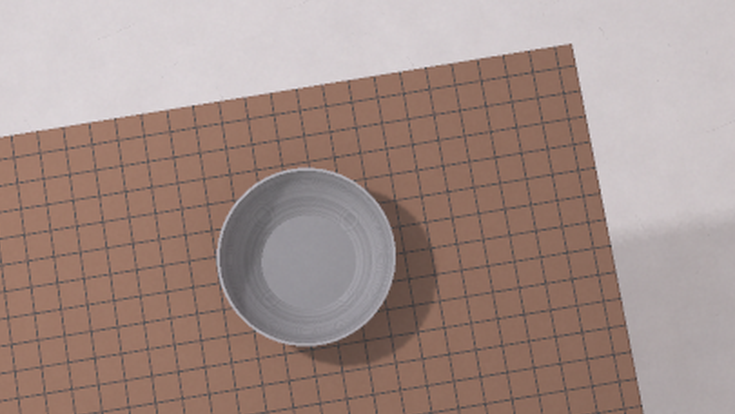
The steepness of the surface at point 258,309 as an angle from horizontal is 56 degrees.
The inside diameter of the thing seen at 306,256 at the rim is 14.4 centimetres.
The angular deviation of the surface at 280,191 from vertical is 32 degrees.
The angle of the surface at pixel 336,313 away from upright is 40 degrees.
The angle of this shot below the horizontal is 82 degrees.
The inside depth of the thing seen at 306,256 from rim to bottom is 4.9 centimetres.
